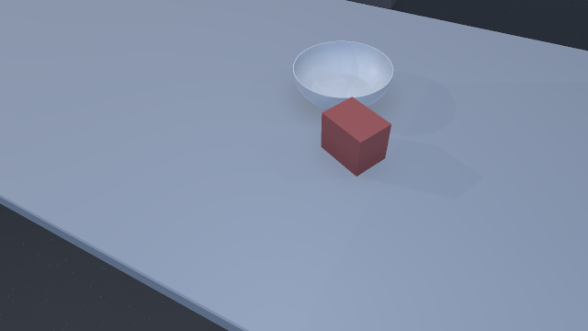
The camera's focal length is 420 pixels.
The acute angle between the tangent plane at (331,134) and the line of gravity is 0°.
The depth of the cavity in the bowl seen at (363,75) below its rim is 1.8 in.
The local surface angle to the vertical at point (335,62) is 40°.
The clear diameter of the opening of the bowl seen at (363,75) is 5.9 in.
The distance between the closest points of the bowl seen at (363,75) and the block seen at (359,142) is 0.5 in.
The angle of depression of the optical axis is 47°.
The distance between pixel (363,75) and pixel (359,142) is 8.8 in.
